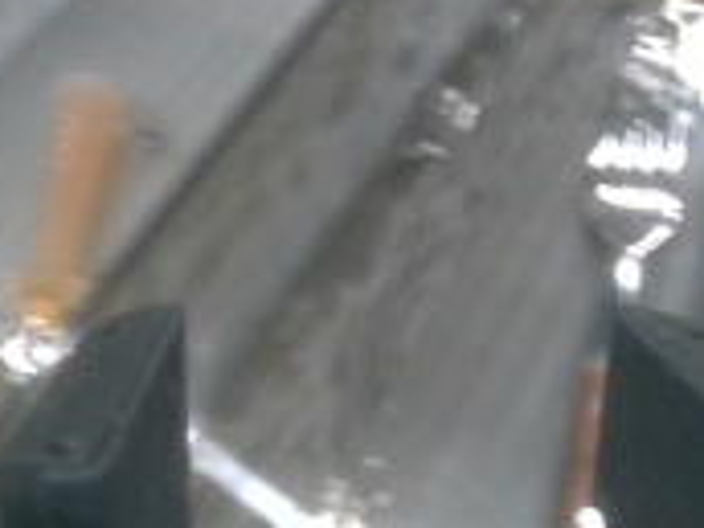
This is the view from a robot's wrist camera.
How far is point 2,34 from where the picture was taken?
311 millimetres.
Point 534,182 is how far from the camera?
The camera is 262 millimetres from point 534,182.
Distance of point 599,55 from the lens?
288 millimetres from the camera.
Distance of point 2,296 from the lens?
Point 2,296 sits about 254 millimetres away.
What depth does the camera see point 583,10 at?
Roughly 270 millimetres from the viewpoint.
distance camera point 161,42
Approximately 312 millimetres.
